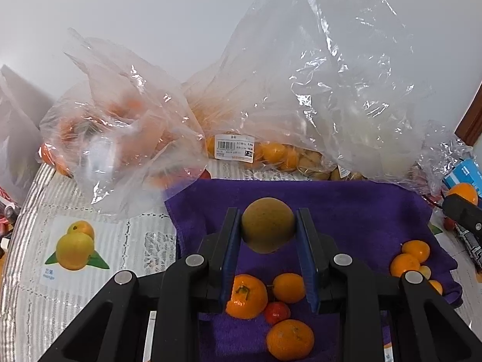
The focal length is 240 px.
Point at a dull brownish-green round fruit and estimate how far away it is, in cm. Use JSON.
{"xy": [268, 225], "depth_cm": 10.4}
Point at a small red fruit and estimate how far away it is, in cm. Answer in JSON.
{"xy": [276, 313], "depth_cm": 18.2}
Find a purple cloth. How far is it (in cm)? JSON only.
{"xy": [349, 211], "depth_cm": 31.3}
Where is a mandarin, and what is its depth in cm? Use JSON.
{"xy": [290, 339], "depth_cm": 15.5}
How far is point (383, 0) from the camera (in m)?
0.201
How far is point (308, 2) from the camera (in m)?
0.137
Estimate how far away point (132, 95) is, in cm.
17.8
